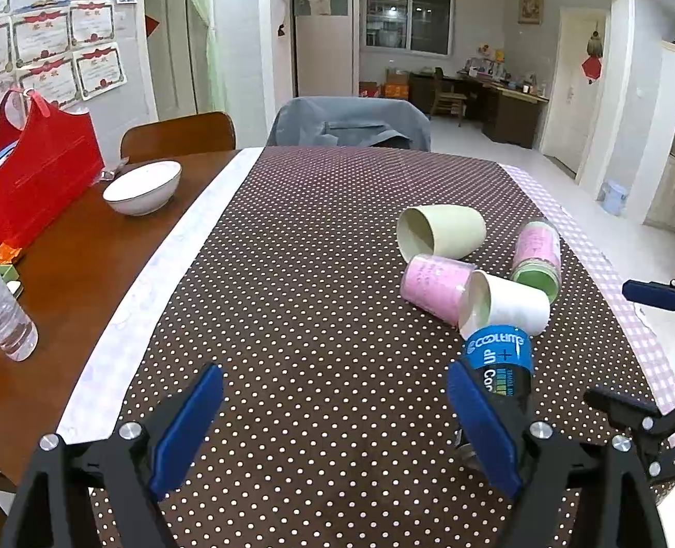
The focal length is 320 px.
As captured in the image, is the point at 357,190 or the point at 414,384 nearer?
the point at 414,384

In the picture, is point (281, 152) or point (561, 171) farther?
point (561, 171)

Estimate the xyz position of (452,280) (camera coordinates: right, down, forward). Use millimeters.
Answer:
(114, 6, 302)

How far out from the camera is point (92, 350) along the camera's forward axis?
0.934 feet

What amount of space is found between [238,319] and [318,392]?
0.124m

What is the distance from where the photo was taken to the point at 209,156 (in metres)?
0.754

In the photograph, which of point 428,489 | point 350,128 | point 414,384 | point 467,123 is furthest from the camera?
point 467,123

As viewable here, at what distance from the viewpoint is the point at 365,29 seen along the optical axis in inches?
152.56

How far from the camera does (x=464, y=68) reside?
4.166 meters

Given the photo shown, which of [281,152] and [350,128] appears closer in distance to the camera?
[281,152]

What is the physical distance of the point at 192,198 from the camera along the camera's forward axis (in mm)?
561

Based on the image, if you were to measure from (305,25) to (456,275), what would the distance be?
398.1 centimetres

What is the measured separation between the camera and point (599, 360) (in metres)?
0.274

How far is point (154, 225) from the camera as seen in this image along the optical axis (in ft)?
1.602

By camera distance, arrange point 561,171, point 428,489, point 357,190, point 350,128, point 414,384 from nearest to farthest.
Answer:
point 428,489 < point 414,384 < point 357,190 < point 350,128 < point 561,171

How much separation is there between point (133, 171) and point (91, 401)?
1.722 ft

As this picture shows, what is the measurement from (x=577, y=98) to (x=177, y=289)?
15.044ft

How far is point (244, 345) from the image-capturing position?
30.7 centimetres

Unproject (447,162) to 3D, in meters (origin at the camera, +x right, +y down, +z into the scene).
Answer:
(0.267, -0.273, 0.708)

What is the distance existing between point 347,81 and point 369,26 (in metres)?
1.628

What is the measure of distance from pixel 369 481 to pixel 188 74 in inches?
100.13

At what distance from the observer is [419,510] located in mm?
185

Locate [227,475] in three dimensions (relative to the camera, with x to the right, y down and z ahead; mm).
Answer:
(-88, 160, 204)
